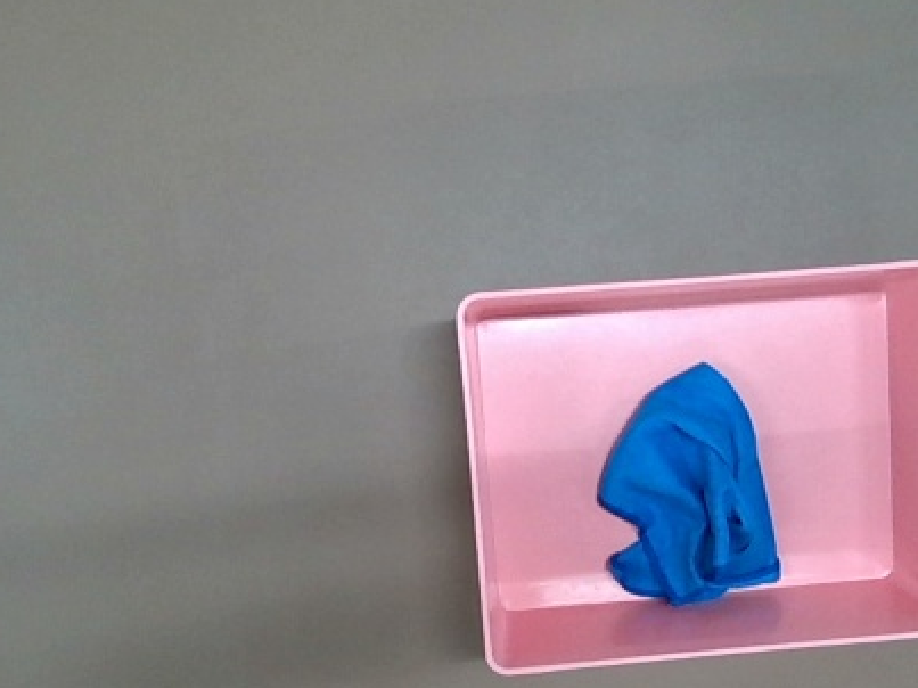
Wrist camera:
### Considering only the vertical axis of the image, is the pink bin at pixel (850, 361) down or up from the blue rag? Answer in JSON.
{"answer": "up"}

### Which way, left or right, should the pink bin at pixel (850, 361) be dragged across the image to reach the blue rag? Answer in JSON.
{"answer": "left"}

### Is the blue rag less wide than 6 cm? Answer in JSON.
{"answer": false}

